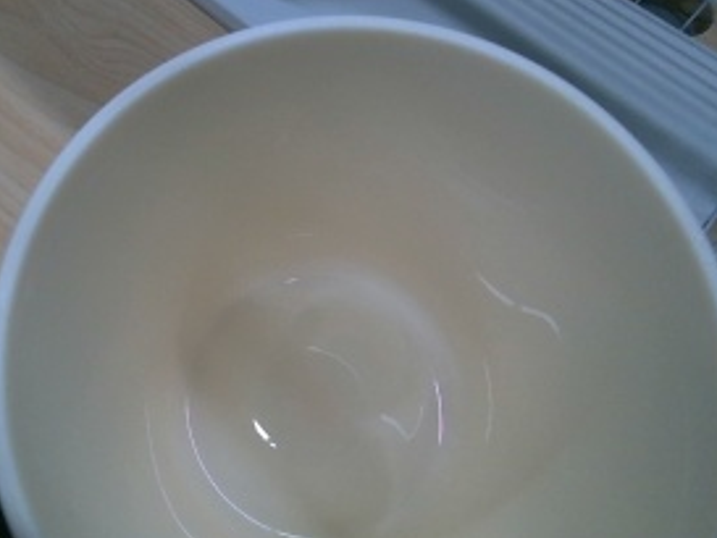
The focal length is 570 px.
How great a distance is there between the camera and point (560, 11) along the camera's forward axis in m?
0.287

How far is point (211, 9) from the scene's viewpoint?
264 mm

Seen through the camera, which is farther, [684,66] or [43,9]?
[684,66]

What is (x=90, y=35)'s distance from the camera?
0.840ft

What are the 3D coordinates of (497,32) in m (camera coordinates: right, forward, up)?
(0.064, 0.275, 0.111)

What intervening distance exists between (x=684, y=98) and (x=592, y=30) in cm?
5.2

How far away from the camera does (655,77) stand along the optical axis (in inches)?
10.94

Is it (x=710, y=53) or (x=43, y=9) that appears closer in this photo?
(x=43, y=9)

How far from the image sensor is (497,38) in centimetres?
27.3

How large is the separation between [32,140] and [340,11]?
0.494 feet

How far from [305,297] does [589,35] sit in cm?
22.9

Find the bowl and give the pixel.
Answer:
[369, 326]

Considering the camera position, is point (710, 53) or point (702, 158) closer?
point (702, 158)

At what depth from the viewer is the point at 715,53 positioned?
0.290 m

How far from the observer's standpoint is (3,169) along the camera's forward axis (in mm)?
220

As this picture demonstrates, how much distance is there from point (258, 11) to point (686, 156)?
0.197m

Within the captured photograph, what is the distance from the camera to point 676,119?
269 mm

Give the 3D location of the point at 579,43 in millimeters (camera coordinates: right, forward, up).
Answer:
(101, 280, 106)
